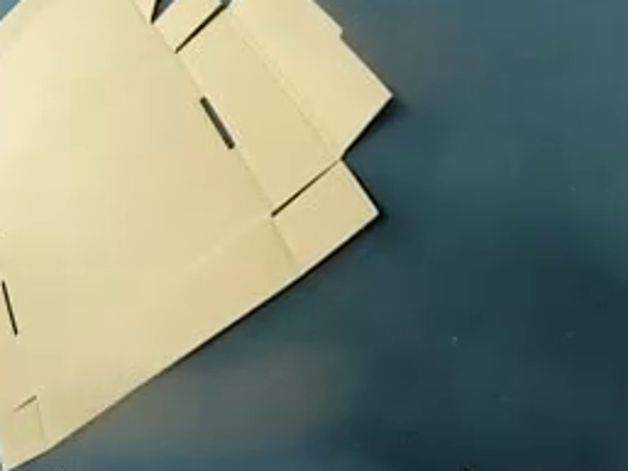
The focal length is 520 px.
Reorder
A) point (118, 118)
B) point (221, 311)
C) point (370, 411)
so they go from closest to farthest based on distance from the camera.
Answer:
point (370, 411), point (221, 311), point (118, 118)

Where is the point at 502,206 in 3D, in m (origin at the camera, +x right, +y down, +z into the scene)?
(0.084, -0.015, 0.219)

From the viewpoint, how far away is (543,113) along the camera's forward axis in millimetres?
223

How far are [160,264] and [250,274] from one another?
0.186 feet

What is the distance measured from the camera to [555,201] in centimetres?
21.1

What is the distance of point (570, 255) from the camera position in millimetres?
203

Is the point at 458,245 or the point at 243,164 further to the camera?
the point at 243,164

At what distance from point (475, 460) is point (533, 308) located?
2.69 inches

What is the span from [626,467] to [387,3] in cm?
25.8

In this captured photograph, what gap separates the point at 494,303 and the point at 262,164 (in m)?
0.135

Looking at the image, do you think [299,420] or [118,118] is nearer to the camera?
[299,420]

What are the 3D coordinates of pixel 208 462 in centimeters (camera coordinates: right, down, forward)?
(-5.1, 11.2, 23.3)

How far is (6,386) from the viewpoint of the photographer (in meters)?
0.296

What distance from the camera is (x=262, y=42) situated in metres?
0.287

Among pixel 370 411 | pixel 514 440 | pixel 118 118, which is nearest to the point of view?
pixel 514 440

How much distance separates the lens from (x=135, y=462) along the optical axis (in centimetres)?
24.7

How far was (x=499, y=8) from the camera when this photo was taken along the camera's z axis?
0.244 metres

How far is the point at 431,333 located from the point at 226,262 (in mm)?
109

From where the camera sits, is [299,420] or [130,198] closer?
[299,420]

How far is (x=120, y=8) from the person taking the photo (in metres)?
0.350

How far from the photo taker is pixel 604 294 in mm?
194

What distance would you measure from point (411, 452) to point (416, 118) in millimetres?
155

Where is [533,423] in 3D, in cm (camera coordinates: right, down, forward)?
(9.3, 7.5, 19.0)
